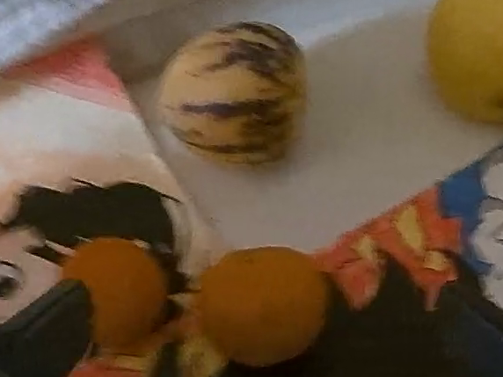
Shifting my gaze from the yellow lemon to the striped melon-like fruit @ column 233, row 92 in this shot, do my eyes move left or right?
left
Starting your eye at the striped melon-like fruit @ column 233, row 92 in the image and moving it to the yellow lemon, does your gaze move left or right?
right
